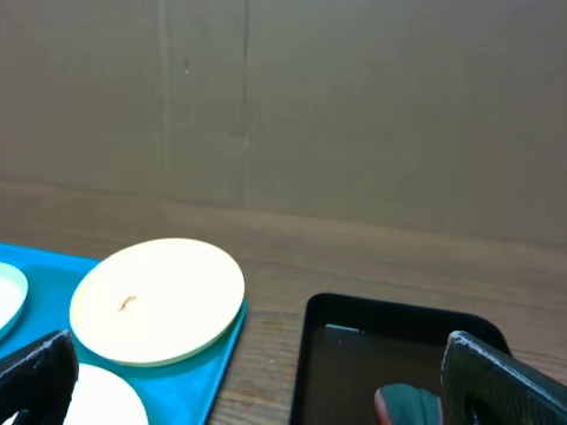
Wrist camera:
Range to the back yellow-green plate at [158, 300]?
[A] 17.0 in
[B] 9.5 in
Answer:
[A]
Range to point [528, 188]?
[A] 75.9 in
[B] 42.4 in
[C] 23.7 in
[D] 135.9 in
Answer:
[C]
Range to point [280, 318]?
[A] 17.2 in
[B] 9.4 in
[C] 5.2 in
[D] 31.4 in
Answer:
[A]
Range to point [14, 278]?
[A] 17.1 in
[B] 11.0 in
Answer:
[A]
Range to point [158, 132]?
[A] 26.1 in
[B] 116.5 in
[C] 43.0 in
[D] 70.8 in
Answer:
[A]
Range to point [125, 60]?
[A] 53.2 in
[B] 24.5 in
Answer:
[B]
